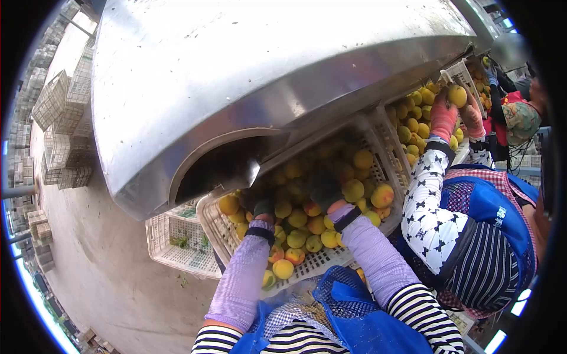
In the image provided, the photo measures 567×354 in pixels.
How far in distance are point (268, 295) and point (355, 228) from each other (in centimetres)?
34.5

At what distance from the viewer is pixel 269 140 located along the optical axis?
0.333 metres

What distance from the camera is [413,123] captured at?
605 millimetres

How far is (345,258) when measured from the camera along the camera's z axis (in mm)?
441

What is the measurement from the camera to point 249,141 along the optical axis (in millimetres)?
328

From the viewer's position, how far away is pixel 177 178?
0.140 meters

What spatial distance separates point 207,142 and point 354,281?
1.528ft

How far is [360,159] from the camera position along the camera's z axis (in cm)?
49.7

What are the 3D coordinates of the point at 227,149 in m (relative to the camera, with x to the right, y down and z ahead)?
(-0.097, -0.049, 0.330)

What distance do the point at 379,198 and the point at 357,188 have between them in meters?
0.071

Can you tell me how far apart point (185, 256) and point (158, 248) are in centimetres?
20.7

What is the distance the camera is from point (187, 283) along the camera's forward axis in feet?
4.823

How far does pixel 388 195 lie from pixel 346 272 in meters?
0.239

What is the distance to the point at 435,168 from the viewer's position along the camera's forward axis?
0.271m

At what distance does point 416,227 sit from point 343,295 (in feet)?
0.659

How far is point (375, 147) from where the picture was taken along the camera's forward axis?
0.467 metres

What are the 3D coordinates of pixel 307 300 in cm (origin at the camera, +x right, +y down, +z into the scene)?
(5.8, 26.0, 30.7)

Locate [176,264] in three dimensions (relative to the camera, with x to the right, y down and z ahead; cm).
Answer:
(-65.3, 56.5, 91.6)
